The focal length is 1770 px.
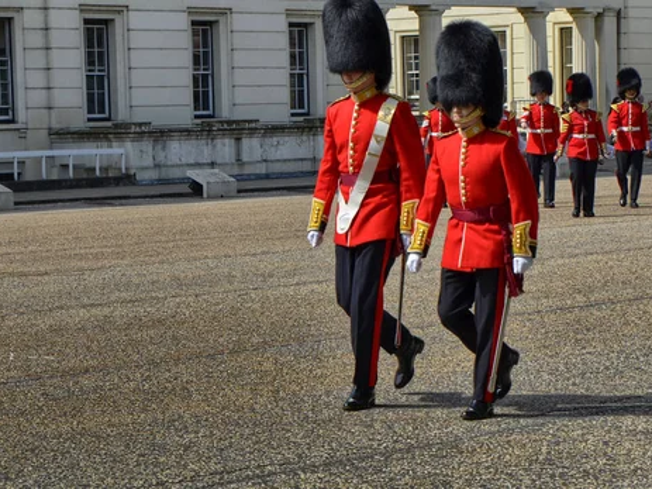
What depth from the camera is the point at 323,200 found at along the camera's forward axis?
8.05 meters

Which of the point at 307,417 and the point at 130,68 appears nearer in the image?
the point at 307,417

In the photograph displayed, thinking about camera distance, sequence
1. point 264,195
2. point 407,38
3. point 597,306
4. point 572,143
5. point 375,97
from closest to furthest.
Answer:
1. point 375,97
2. point 597,306
3. point 572,143
4. point 264,195
5. point 407,38

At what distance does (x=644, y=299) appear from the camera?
36.2 feet

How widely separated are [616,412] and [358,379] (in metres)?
1.10

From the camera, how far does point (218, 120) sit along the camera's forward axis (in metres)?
31.3

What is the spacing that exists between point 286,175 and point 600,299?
65.0ft

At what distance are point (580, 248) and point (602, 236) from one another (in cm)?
123

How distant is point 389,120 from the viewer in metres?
7.79

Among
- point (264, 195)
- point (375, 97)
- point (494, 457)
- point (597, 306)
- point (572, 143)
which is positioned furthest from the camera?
point (264, 195)

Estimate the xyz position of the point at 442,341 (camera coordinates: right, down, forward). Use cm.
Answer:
(63, 53, 960)

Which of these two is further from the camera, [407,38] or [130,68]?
[407,38]

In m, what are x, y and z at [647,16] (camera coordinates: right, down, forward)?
(7.33, -5.21, 40.42)

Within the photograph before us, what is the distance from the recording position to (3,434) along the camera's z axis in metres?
7.23

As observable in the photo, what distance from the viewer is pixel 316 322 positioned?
1037 centimetres

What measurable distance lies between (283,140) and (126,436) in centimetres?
2373

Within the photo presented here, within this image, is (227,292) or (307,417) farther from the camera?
(227,292)

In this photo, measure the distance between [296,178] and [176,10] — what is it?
3.66 metres

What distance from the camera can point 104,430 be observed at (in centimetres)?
726

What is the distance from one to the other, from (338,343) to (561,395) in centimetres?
196

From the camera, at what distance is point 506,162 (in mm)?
7423

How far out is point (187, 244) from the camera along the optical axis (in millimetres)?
15983

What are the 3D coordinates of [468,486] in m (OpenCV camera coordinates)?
(0.49, 0.84, 6.15)
